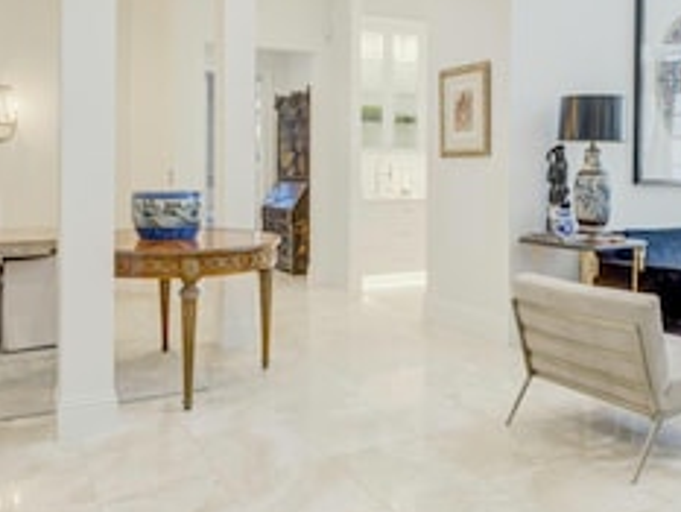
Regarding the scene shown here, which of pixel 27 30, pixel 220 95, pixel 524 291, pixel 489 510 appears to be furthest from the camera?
pixel 27 30

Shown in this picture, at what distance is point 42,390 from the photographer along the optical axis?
366 centimetres

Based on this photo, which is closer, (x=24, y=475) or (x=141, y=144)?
(x=24, y=475)

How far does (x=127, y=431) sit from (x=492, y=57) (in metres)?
3.25

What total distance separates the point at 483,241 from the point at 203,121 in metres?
2.98

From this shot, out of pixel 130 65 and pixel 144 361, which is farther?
pixel 130 65

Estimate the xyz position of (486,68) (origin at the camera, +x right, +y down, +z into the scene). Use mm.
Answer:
(989, -1278, 4808)

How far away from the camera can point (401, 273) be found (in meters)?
7.36

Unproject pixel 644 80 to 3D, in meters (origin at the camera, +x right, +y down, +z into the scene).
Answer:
(2.25, -1.31, 5.26)

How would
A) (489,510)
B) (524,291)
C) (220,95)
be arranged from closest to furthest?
(489,510)
(524,291)
(220,95)

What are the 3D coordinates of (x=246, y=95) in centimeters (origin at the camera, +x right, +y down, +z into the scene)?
(-55, -97, 427)

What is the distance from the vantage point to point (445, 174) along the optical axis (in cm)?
528

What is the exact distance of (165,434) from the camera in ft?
10.4

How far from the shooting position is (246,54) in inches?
168

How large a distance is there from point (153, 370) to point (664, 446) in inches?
103

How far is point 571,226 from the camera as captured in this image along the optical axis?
462cm

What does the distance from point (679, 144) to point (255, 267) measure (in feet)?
12.1

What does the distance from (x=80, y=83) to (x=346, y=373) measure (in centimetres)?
210

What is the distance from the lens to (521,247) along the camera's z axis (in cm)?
480

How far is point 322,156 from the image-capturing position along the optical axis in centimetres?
708

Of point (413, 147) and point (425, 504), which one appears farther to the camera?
point (413, 147)

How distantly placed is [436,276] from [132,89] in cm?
370

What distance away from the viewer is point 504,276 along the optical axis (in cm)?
479
